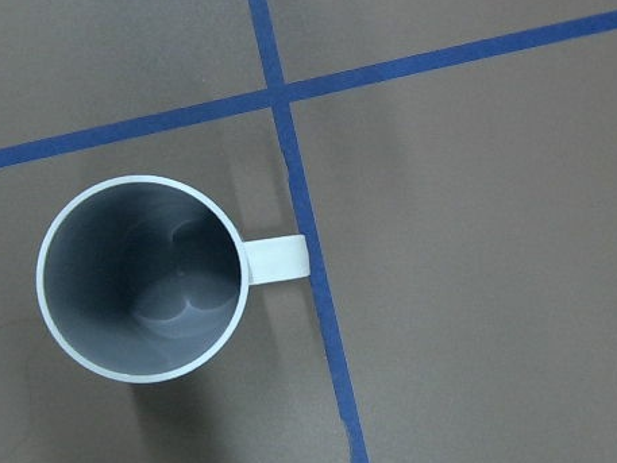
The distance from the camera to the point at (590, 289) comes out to 13.7 in.
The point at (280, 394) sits 13.5 in from the camera.
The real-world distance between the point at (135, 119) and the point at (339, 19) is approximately 4.9 in.
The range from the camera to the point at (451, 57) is 13.7 in.
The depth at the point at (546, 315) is 13.7 in.
